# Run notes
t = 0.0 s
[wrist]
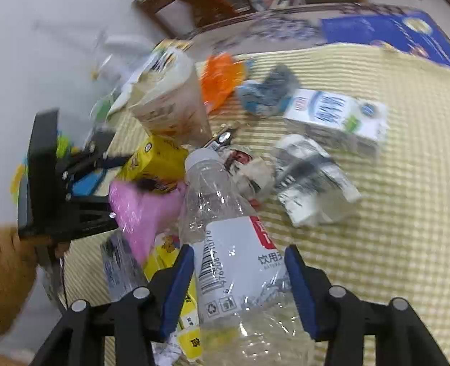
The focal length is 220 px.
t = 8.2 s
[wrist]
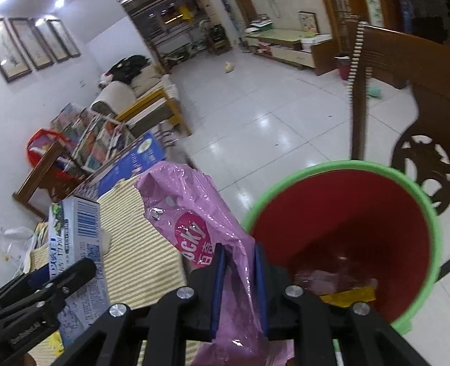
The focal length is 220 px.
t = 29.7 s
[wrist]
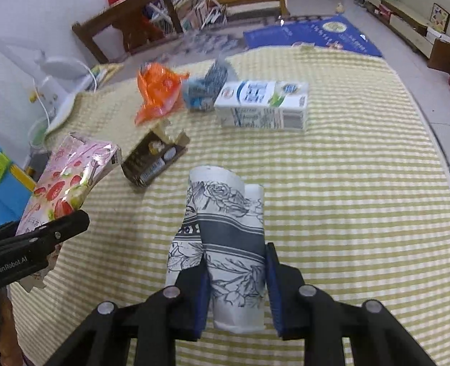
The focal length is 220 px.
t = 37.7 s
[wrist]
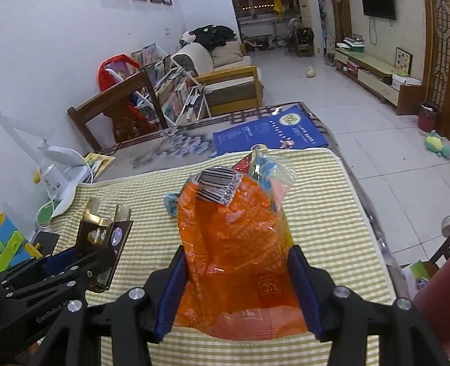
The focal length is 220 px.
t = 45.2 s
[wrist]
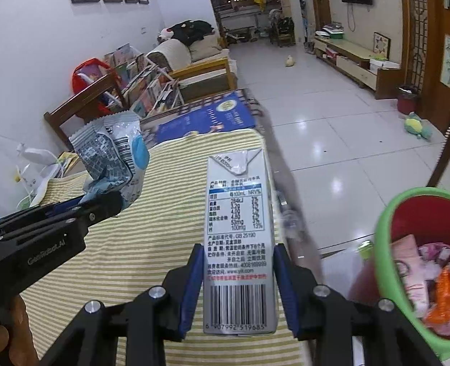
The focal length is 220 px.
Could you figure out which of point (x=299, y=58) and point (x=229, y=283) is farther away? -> point (x=299, y=58)
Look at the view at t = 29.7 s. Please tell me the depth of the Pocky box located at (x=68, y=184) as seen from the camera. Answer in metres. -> ~0.169 m
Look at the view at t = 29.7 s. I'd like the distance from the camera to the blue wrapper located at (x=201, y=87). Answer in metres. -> ~0.281 m
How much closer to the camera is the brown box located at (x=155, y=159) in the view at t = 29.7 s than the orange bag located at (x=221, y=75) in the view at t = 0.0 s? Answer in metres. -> 0.042 m
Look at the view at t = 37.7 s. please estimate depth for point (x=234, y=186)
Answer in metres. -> ~0.125 m
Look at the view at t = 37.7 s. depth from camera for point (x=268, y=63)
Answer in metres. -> ~3.867 m
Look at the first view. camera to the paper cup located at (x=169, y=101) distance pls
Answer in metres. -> ~0.157 m
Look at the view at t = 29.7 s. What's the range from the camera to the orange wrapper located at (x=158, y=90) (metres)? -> ~0.324 m
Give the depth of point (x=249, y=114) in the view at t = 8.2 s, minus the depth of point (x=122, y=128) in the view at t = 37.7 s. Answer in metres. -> 1.086 m
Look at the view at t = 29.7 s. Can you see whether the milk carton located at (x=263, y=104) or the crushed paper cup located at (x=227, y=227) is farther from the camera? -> the milk carton
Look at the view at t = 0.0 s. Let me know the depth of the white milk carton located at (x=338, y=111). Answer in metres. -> ~0.200 m
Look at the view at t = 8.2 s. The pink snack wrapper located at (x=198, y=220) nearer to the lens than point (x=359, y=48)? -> yes
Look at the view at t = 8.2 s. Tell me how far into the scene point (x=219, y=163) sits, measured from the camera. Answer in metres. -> ~1.709 m
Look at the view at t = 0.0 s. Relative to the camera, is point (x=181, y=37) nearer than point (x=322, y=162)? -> no
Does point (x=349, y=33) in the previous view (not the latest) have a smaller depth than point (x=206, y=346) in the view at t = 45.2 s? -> no
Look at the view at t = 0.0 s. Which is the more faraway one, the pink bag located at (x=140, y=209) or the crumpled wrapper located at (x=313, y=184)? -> the crumpled wrapper
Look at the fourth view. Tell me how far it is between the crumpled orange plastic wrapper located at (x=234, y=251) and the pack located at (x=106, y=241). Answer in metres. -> ~0.129 m
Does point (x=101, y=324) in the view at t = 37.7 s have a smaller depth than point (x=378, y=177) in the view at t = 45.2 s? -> yes
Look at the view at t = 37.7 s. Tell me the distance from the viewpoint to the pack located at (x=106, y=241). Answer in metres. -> ~0.176 m
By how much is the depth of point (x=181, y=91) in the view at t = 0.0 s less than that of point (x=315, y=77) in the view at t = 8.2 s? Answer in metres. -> 1.898 m
